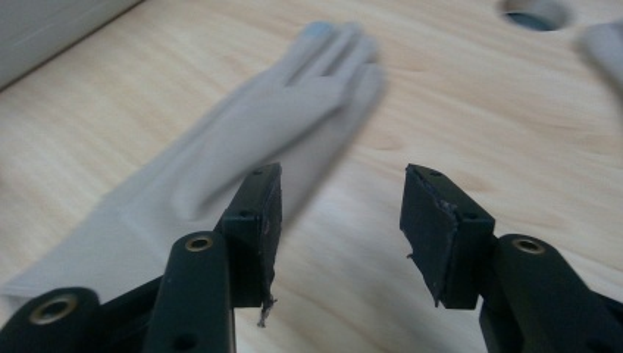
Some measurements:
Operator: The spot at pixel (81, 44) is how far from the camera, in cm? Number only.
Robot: 24.9
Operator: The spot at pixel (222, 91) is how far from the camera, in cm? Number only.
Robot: 21.4
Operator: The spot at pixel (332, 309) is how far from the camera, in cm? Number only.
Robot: 13.9
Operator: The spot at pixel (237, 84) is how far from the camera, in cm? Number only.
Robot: 21.6
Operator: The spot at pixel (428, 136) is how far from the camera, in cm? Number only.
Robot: 18.4
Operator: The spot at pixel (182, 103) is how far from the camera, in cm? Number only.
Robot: 21.0
